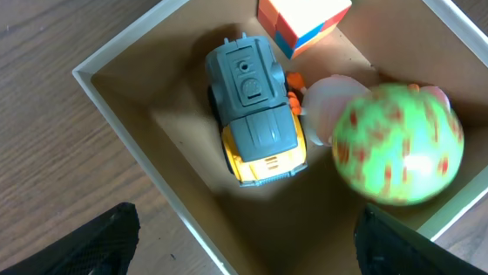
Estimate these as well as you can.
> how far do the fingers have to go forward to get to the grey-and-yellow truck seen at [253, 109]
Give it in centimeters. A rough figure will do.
Approximately 9 cm.
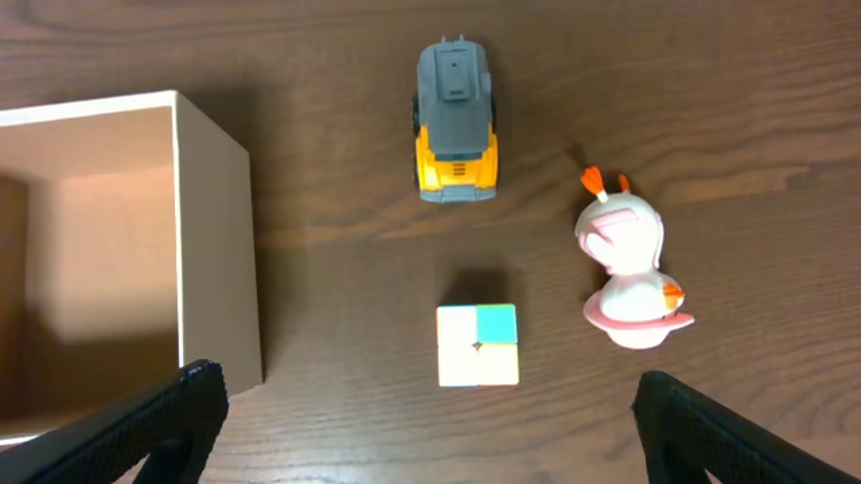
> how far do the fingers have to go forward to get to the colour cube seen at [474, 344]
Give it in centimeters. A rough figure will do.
Approximately 15 cm.
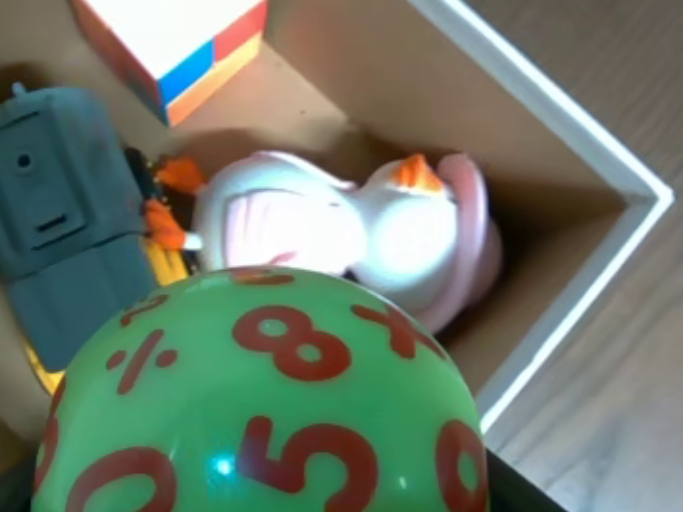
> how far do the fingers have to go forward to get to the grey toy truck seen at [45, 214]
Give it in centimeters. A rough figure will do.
Approximately 9 cm.
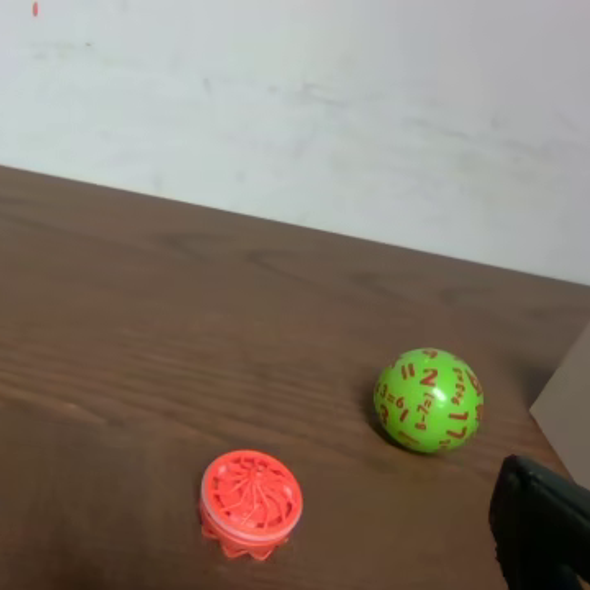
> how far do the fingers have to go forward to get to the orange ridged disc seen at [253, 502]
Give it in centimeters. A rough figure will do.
Approximately 12 cm.
